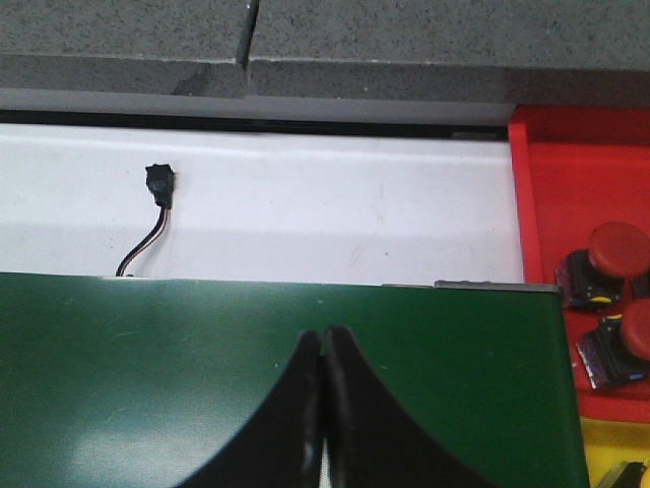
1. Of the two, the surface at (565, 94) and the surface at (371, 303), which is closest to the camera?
The surface at (371, 303)
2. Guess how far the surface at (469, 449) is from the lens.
27.0 cm
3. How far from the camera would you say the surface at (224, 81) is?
39.6 cm
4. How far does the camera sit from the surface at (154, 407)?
28.9 cm
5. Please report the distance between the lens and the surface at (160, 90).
41.3 cm
